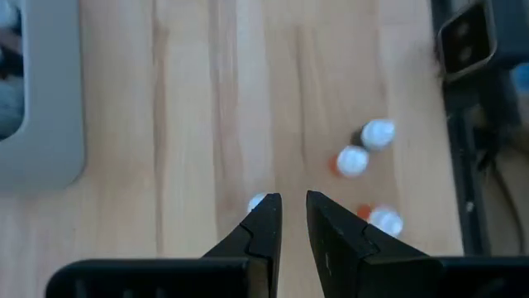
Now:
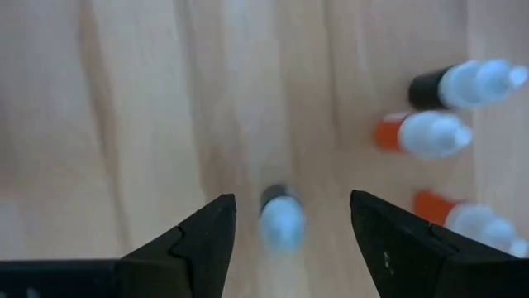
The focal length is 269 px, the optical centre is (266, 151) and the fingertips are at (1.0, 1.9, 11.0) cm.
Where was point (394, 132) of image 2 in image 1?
[335, 161]
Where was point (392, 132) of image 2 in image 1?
[334, 161]
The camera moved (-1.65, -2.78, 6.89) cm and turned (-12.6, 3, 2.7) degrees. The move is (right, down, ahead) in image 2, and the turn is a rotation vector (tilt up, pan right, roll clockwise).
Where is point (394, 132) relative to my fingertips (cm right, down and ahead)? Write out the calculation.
Match in image 1: (335, 161)
Lens distortion: small
Without the rotation = (335, 161) rotated by (12.6, -3, -2.7) degrees = (320, 99)
Parallax in x = 320 - 394 = -74 px
Pixels from centre = 320 - 266 = 54 px
Depth = (focal length * move right - pixels from centre * move ahead) / parallax = (269 * (-1.65) - 54 * 6.89) / (-74) = (-443.85 - 372.06) / (-74) = -815.91 / (-74) = 11.0 cm
Right of the camera = (x - centre x) * depth / focal length = (394 - 266) * 11.0 / 269 = 5.2 cm
Down from the camera = (y - centre y) * depth / focal length = (132 - 151) * 11.0 / 269 = -0.8 cm
From the fingertips = (right, down, depth) - fingertips = (5.2, -0.8, 11.0) - (1.0, 1.9, 11.0) = (4.2, -2.7, 0.0) cm
Would the fingertips close on that exact spot? no
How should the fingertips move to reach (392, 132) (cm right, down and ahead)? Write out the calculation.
Match in image 1: (334, 161)
Lens distortion: small
Without the rotation = (334, 161) rotated by (12.6, -3, -2.7) degrees = (319, 99)
Parallax in x = 319 - 392 = -73 px
Pixels from centre = 319 - 266 = 53 px
Depth = (focal length * move right - pixels from centre * move ahead) / parallax = (269 * (-1.65) - 53 * 6.89) / (-73) = (-443.85 - 365.17) / (-73) = -809.02 / (-73) = 11.1 cm
Right of the camera = (x - centre x) * depth / focal length = (392 - 266) * 11.1 / 269 = 5.2 cm
Down from the camera = (y - centre y) * depth / focal length = (132 - 151) * 11.1 / 269 = -0.8 cm
From the fingertips = (right, down, depth) - fingertips = (5.2, -0.8, 11.1) - (1.0, 1.9, 11.0) = (4.2, -2.7, 0.1) cm
Would the fingertips close on that exact spot? no
